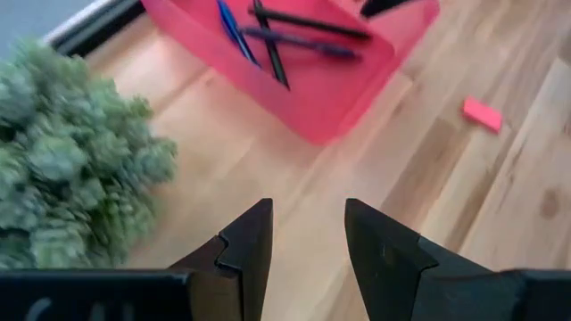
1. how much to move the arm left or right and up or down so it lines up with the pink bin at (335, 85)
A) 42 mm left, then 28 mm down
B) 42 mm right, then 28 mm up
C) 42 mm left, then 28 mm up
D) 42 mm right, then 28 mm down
B)
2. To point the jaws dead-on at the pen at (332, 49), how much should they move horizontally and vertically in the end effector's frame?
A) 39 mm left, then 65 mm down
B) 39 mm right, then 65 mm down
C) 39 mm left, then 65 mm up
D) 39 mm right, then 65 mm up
D)
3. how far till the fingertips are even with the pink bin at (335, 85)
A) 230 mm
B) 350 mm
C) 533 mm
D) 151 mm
A)
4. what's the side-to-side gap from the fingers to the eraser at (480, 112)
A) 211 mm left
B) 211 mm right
B)
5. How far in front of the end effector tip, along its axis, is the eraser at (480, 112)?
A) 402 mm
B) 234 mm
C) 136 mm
B)
